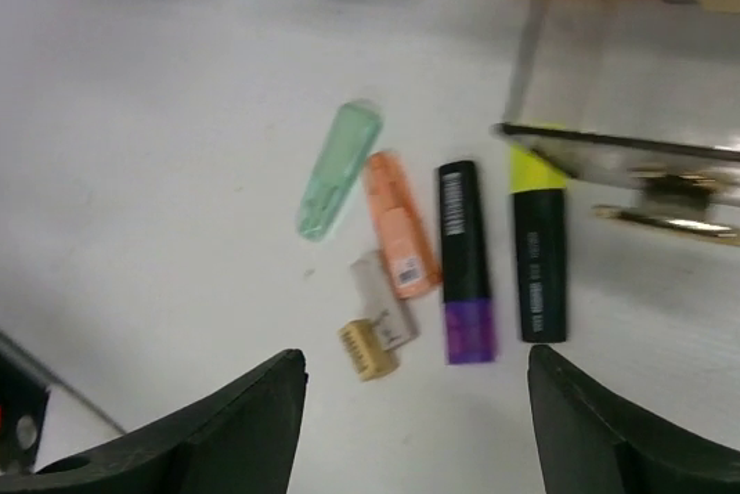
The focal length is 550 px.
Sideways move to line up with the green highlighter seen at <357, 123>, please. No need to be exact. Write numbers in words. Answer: Four centimetres left
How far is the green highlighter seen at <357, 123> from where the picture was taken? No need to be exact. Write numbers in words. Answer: Thirty-one centimetres
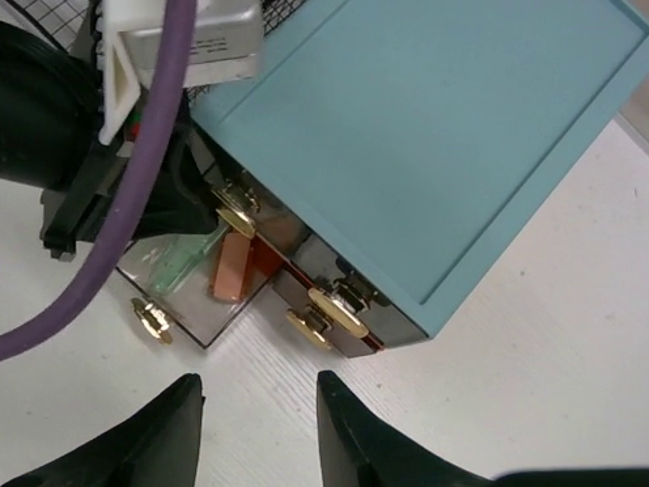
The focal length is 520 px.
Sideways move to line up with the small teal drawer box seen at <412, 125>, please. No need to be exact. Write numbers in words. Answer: Eight centimetres right
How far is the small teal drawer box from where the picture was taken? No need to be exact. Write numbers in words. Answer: Twenty-seven centimetres
